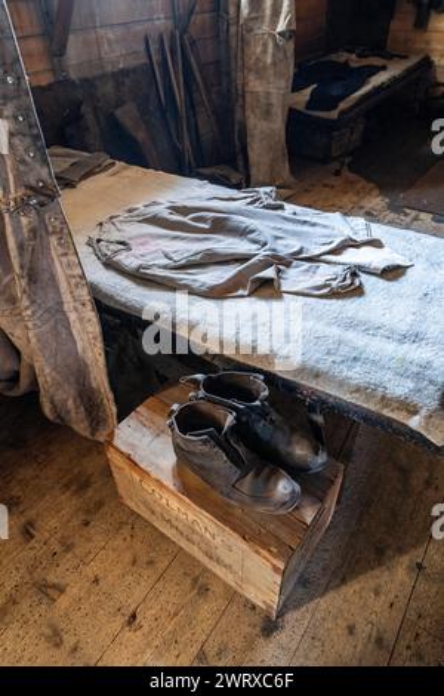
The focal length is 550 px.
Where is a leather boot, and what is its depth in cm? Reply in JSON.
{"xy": [264, 421], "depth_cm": 100.4}
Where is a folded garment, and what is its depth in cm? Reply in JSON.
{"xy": [243, 245], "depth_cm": 136.1}
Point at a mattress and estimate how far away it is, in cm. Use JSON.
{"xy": [367, 89], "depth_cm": 280.8}
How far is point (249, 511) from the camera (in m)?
0.977
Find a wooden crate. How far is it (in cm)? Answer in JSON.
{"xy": [210, 517], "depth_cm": 97.3}
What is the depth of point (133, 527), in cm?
119.4
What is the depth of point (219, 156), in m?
2.682
